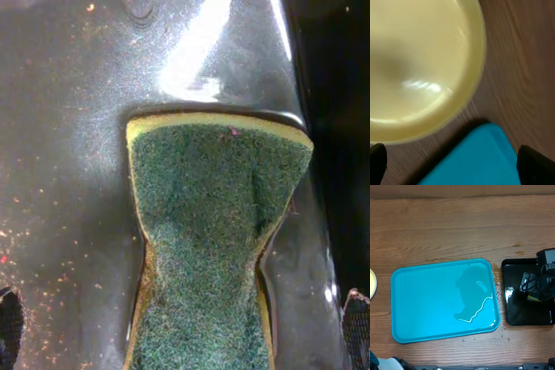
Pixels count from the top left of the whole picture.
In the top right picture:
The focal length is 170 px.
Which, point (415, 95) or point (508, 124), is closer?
point (415, 95)

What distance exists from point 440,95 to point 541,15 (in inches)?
8.63

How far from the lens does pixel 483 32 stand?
0.711ft

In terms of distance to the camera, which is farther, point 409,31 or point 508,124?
point 508,124

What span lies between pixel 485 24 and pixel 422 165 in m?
0.211

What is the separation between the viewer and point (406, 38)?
0.175 metres

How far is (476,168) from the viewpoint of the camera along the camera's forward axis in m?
0.282

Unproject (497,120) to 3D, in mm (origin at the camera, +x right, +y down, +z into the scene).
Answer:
(58, 47, 286)

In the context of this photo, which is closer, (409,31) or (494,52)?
(409,31)

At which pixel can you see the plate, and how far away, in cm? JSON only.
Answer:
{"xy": [380, 67], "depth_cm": 16.7}

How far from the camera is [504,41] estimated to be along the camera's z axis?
254 mm

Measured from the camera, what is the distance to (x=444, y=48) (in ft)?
0.656

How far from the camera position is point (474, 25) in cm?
21.2

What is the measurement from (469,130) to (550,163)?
0.189m

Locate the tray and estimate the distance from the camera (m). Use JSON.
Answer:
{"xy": [479, 159], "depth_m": 0.282}

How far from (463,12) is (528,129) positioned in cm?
25.6

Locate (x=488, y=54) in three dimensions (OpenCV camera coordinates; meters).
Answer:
(0.038, -0.054, 0.244)

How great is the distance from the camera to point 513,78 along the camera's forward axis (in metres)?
0.284

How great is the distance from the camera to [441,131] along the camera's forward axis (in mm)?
230
